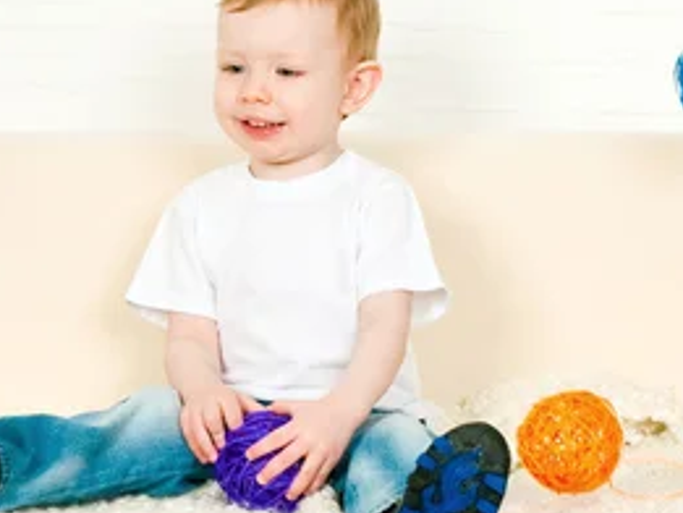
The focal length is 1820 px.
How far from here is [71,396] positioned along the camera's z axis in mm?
2116

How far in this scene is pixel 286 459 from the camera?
67.4 inches

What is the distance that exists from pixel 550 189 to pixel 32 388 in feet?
2.15

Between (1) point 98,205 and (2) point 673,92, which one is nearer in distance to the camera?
(1) point 98,205

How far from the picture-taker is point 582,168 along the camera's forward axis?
7.19 ft

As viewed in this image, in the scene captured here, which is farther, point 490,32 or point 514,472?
point 490,32

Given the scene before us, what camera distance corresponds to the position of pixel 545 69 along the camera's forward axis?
2.60 metres

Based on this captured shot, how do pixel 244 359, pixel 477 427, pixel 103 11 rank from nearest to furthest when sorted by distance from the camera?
1. pixel 477 427
2. pixel 244 359
3. pixel 103 11

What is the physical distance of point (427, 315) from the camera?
192 cm

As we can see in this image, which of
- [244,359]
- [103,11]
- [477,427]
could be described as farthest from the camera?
[103,11]

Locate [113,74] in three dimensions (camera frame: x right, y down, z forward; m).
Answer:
(-0.32, -0.25, 2.53)

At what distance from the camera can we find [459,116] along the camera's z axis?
8.47 feet

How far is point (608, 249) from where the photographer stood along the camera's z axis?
217 centimetres

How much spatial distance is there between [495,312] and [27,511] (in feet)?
2.15

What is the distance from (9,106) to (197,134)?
0.29 meters

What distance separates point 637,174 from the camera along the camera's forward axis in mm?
2189

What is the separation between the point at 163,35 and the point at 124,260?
19.4 inches

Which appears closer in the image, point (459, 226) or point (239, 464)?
point (239, 464)

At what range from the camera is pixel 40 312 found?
2.13m

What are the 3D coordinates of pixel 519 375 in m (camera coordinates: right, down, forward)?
(0.21, 0.14, 2.14)

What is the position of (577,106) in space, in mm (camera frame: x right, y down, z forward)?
(337, -216, 2614)

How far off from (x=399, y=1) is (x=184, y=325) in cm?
81

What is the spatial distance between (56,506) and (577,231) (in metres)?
0.74
